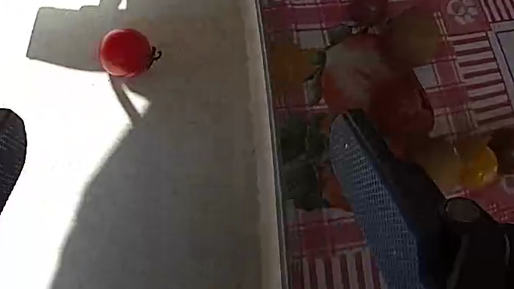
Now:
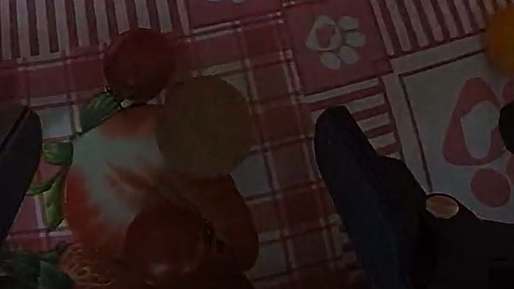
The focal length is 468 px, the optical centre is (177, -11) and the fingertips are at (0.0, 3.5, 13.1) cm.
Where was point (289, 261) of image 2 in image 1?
[450, 127]
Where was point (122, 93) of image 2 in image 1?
[356, 23]
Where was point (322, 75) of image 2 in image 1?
[456, 27]
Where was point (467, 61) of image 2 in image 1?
out of view
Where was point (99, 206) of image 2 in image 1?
[344, 90]
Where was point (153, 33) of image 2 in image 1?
out of view
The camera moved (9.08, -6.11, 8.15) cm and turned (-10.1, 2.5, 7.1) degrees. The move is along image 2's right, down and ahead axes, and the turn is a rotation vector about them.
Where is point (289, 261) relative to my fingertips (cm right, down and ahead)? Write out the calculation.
Match in image 1: (450, 127)
Lens distortion: noticeable, but triangulation still works here
Corrected for the turn = (450, 127) rotated by (10.1, -2.5, -7.1) degrees = (425, 8)
Shift in y = 8 - 261 = -253 px
Pixels from centre = 8 - (-11) = 19 px
Depth = (focal length × move down - pixels from centre × move ahead) / shift = (468 × (-6.11) - 19 × 8.15) / (-253) = (-2859.48 - 154.85) / (-253) = -3014.33 / (-253) = 11.9 cm
Right of the camera ≈ 3.3 cm
Down from the camera ≈ 8.1 cm
Offset = (right, down, depth) - fingertips = (3.3, 8.1, 11.9) - (0.0, 3.5, 13.1) = (3.3, 4.6, -1.2) cm
Between the fingers? no
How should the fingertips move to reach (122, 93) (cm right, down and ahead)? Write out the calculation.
Match in image 1: (356, 23)
Lens distortion: too large to triangulate
Estimated depth ≈ 12.6 cm
Right of the camera = (x - centre x) × depth / focal length = (122 - 177) × 12.6 / 468 = -1.5 cm
Down from the camera = (y - centre y) × depth / focal length = (93 - (-11)) × 12.6 / 468 = 2.8 cm
Offset = (right, down, depth) - fingertips = (-1.5, 2.8, 12.6) - (0.0, 3.5, 13.1) = (-1.5, -0.7, -0.5) cm
Between the fingers? yes
